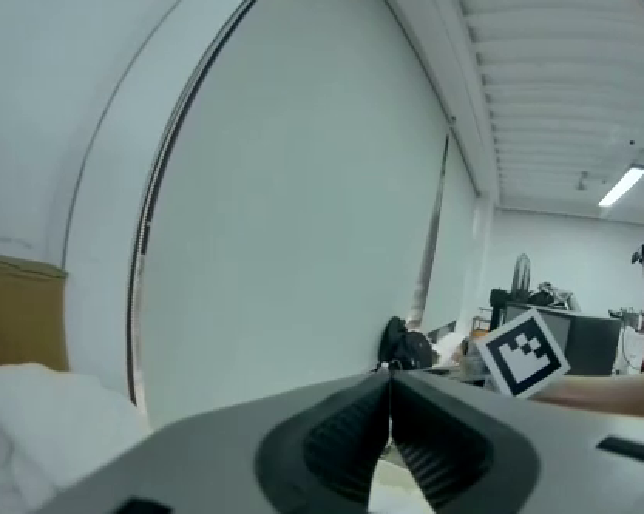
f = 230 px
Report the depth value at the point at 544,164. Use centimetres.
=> ~193.9 centimetres.
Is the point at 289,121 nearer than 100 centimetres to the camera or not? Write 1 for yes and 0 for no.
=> 1
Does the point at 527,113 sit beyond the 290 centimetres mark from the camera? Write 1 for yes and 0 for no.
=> 0
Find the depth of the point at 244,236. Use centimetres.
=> ~62.6 centimetres.
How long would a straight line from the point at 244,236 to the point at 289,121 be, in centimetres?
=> ~37.3 centimetres.
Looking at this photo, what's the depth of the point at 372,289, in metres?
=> ~1.170 metres.
